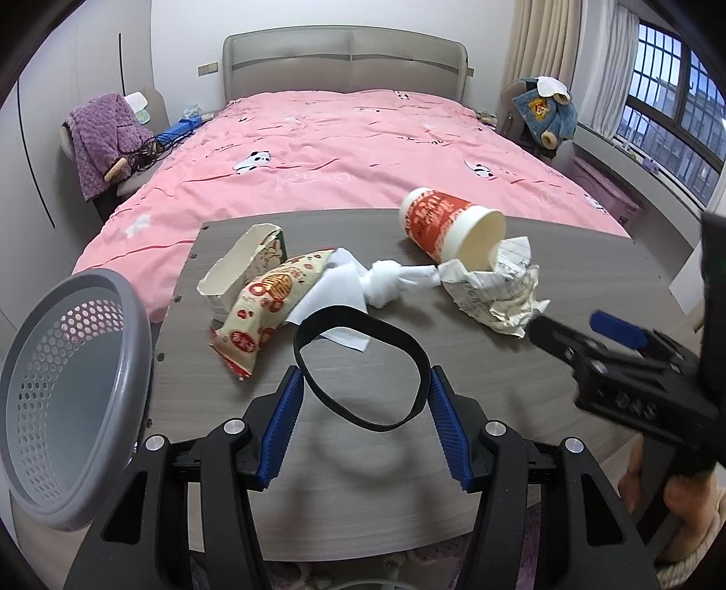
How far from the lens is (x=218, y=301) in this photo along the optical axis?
168mm

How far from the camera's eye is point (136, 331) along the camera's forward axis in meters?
0.156

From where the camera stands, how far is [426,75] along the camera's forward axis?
5.107 ft

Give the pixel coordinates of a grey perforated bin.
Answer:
(68, 390)

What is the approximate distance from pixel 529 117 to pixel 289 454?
1896mm

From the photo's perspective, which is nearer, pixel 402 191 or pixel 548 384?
pixel 548 384

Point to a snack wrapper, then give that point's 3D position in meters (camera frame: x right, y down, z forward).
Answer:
[268, 304], at (-0.058, -0.003, 0.163)

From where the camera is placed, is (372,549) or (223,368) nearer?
(372,549)

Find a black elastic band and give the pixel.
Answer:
(410, 344)

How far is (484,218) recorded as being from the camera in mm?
189

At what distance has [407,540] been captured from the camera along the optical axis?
11.3 centimetres

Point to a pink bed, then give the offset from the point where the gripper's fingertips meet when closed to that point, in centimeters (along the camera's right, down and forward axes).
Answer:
(340,150), offset (-5.6, -41.4, 45.6)

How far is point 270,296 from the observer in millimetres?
164

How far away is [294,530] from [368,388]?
100 mm

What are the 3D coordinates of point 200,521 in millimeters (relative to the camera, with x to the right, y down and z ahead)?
(-95, 123, 106)

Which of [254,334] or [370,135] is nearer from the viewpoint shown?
[254,334]

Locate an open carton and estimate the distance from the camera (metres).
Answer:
(240, 268), 0.183 metres

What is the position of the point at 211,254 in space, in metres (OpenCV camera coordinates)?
(-0.150, -0.054, 0.242)

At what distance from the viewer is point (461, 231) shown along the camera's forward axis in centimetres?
19.3

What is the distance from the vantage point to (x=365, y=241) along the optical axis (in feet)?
0.863

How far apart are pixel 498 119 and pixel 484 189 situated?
1.503 m

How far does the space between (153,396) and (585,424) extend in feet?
1.070

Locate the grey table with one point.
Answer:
(363, 476)
